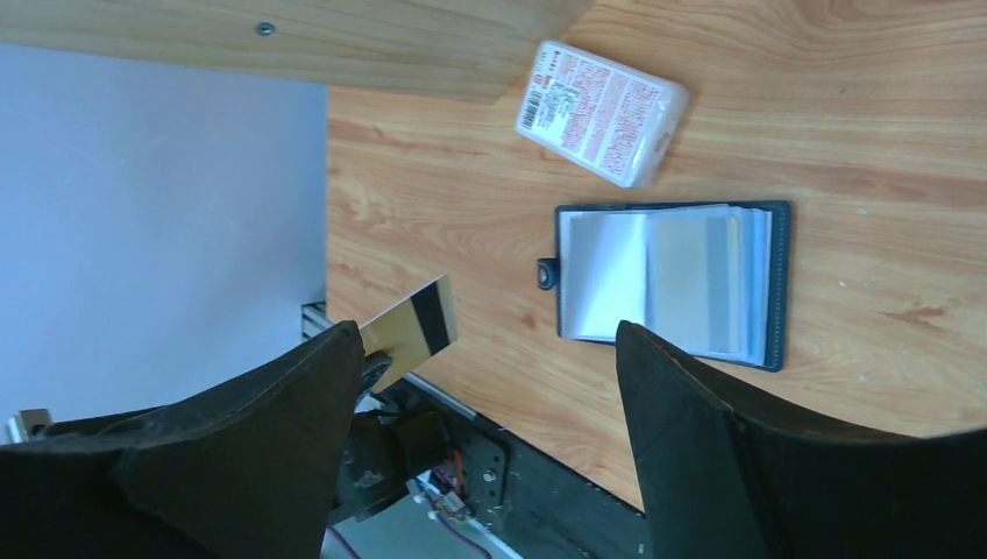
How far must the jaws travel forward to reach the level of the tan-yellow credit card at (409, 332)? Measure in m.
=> The tan-yellow credit card at (409, 332) is 0.044 m ahead.
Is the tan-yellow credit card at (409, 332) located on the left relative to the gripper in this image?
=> yes
